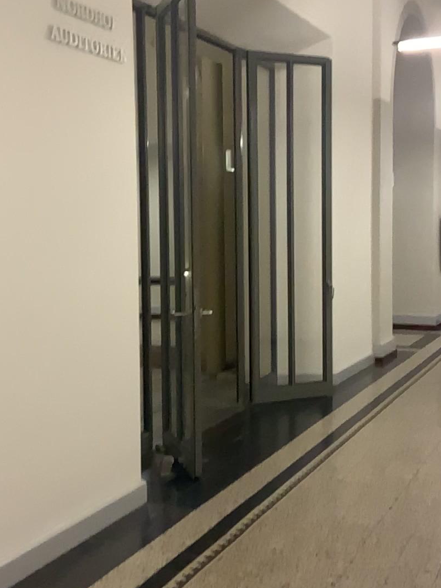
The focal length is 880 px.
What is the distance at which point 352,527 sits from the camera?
4625 millimetres

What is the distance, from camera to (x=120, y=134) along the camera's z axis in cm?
480

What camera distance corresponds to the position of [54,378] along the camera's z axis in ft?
14.2

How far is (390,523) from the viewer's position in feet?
15.3

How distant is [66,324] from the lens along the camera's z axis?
14.5ft

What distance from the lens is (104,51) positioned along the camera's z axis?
183 inches

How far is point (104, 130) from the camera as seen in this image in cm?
466

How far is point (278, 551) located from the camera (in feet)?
14.2
